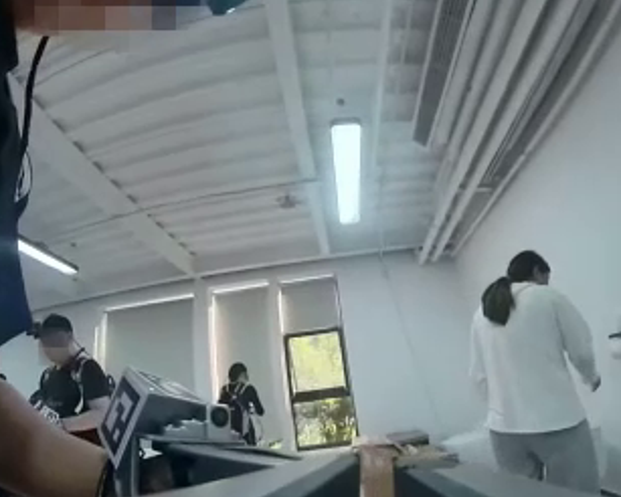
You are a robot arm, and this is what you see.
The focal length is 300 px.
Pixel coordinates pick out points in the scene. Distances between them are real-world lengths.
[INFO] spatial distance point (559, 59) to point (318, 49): 132 cm
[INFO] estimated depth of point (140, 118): 187 cm
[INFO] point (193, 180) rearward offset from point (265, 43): 90 cm
